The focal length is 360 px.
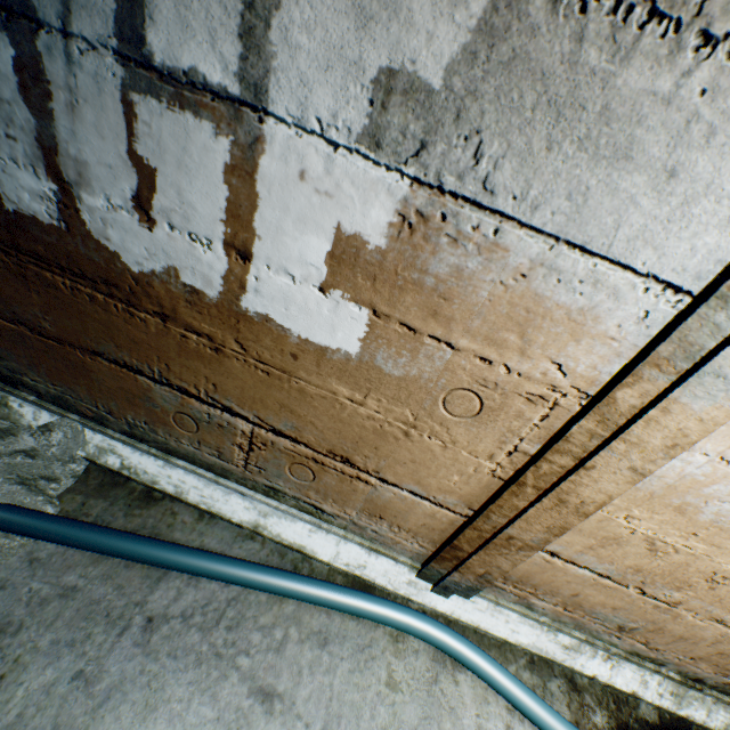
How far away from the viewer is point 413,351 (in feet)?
3.30

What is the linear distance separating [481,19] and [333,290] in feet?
1.92

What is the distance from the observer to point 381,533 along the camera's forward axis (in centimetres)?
158

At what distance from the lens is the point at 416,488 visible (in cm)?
134

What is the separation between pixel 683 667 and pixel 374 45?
2.50 metres

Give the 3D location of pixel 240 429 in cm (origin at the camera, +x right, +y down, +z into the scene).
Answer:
(-48, 25, 141)

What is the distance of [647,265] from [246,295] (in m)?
0.96

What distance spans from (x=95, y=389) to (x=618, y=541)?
2.05 metres

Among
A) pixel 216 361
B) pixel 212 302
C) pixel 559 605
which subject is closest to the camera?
pixel 212 302

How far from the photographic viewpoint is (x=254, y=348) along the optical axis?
1148 millimetres

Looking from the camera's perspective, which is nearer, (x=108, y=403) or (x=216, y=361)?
(x=216, y=361)

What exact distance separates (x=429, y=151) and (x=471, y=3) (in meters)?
0.21

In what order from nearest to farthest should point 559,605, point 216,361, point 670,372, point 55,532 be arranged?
point 670,372 → point 216,361 → point 55,532 → point 559,605

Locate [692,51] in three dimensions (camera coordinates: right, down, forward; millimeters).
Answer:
(506, -483, 563)

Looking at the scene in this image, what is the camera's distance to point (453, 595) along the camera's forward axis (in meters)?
1.64

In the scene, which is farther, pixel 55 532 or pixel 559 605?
pixel 559 605

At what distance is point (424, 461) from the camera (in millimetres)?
1247

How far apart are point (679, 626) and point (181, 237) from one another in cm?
223

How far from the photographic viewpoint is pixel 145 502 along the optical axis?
164 cm

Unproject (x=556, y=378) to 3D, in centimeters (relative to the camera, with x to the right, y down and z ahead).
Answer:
(49, 3, 94)

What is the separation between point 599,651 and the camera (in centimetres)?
163

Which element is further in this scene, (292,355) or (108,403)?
(108,403)

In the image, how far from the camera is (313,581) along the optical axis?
1533 mm
